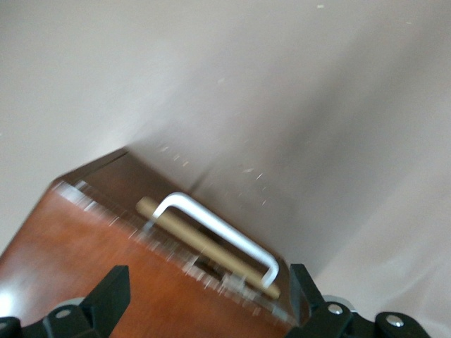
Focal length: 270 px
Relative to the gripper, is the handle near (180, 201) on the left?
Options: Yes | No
Yes
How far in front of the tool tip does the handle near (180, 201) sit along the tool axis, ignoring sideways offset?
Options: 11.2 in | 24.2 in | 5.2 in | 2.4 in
5.2 in
